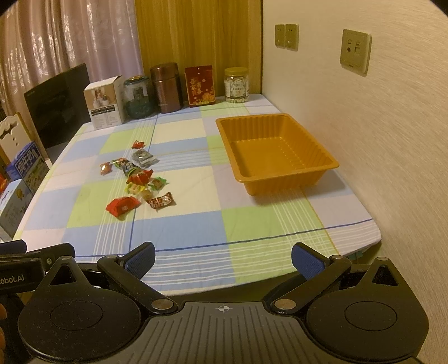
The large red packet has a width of 4 cm.
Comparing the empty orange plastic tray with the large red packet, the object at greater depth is the empty orange plastic tray.
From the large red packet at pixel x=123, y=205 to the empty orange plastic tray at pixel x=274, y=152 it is 38 cm.
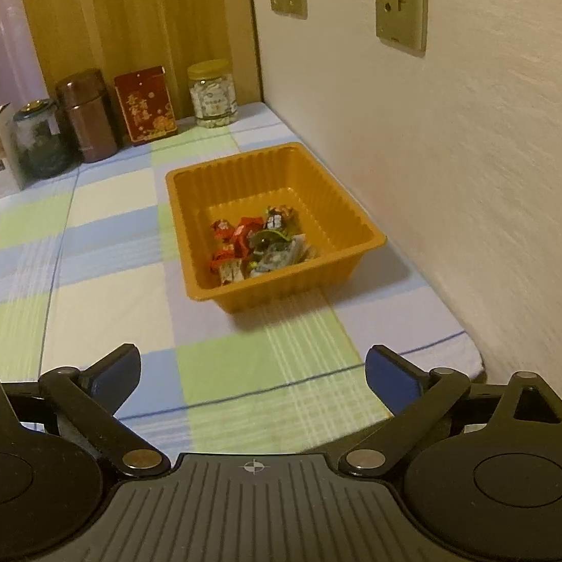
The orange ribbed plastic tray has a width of 22 cm.
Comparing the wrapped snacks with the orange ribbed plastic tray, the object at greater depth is the orange ribbed plastic tray.
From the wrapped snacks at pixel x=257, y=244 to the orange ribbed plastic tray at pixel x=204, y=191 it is 15 cm.
